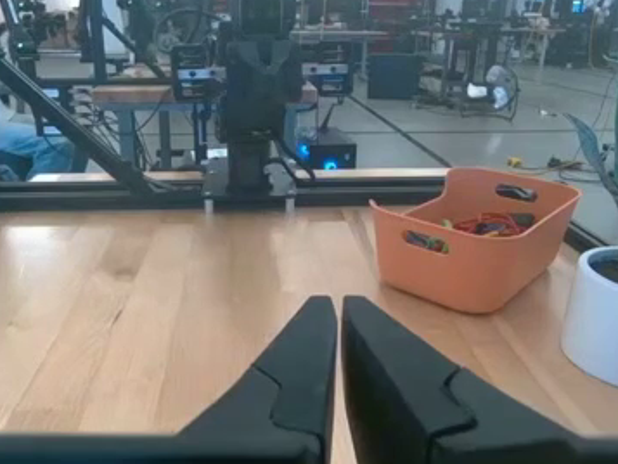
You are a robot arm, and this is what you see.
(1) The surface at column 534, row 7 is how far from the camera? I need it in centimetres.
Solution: Around 424.1 centimetres.
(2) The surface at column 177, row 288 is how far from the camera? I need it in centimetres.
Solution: Around 52.9 centimetres.
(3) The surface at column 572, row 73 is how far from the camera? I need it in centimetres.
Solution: Around 428.4 centimetres.
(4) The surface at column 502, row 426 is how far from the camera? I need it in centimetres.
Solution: Around 6.3 centimetres.
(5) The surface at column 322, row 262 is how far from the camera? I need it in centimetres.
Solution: Around 59.5 centimetres.
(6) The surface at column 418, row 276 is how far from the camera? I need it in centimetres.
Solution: Around 50.6 centimetres.
